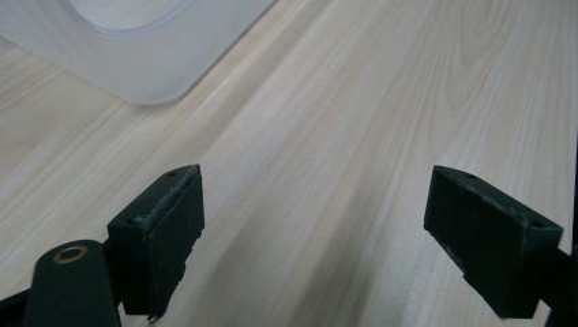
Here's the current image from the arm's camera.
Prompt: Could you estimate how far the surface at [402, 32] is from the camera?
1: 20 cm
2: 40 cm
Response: 1

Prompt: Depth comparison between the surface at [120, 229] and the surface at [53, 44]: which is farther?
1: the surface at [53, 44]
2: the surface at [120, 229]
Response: 1

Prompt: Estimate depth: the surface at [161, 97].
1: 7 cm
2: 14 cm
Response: 2

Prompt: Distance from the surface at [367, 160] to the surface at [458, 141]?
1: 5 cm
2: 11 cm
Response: 1

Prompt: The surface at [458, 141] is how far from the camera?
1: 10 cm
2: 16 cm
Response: 2

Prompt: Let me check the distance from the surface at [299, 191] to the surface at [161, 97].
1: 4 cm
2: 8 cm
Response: 2

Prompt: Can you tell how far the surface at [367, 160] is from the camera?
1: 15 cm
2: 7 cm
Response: 1

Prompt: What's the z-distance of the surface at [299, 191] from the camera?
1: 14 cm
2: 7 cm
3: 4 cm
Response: 1

